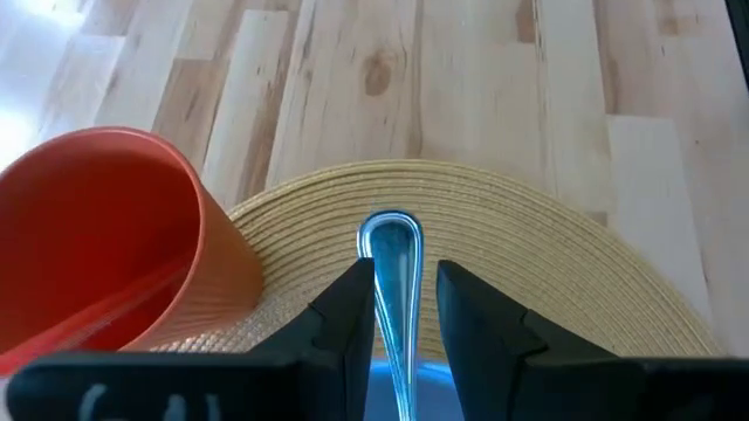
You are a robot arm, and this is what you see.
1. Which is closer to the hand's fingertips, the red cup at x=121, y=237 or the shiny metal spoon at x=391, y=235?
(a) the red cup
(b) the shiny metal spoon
b
